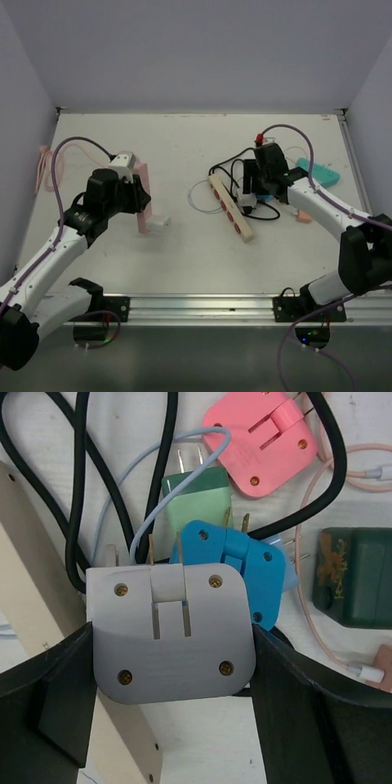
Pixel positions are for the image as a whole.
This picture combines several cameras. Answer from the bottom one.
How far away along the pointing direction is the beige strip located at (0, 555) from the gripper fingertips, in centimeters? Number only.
5
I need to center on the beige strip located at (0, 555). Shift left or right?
left
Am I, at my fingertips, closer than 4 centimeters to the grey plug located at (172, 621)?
Yep
